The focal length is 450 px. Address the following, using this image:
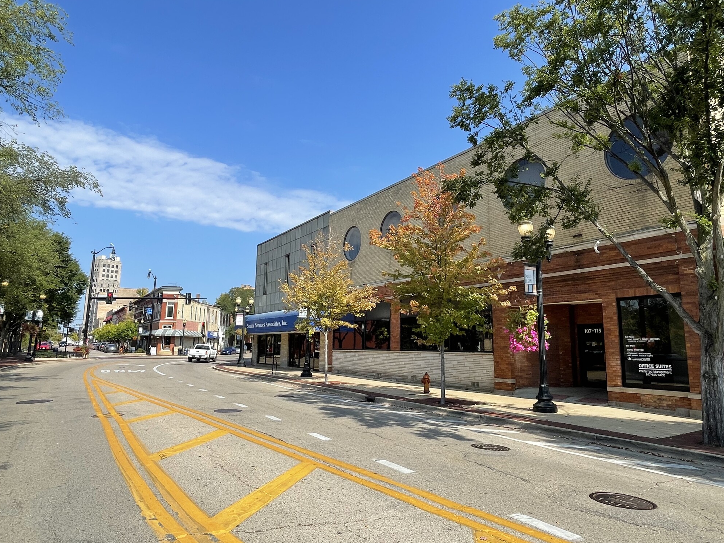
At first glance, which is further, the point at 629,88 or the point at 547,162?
the point at 547,162

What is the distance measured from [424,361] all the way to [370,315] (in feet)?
17.0

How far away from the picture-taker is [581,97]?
982 cm

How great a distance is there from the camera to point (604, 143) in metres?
10.1

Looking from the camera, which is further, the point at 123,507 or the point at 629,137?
the point at 629,137

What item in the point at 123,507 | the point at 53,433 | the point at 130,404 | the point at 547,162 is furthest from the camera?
the point at 547,162

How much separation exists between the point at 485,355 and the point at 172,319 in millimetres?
64642

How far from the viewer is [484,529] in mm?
4306

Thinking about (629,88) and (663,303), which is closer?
(629,88)

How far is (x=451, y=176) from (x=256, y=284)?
2641 centimetres

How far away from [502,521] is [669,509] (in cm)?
224

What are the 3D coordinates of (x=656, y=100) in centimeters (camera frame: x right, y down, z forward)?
(638, -370, 985)

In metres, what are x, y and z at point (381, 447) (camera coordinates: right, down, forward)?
(0.35, 3.11, 7.98)

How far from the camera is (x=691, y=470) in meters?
7.41

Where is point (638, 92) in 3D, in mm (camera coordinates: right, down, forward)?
(6286, -4066, 10334)

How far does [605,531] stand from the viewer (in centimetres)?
440

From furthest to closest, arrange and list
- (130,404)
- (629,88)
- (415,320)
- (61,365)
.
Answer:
1. (61,365)
2. (415,320)
3. (130,404)
4. (629,88)

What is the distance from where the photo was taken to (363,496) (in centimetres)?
522

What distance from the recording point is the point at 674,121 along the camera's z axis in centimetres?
883

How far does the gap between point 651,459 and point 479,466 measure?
3654mm

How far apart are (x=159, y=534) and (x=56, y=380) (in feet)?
66.1

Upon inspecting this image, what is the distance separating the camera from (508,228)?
1744 cm

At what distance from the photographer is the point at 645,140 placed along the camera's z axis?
1020 cm
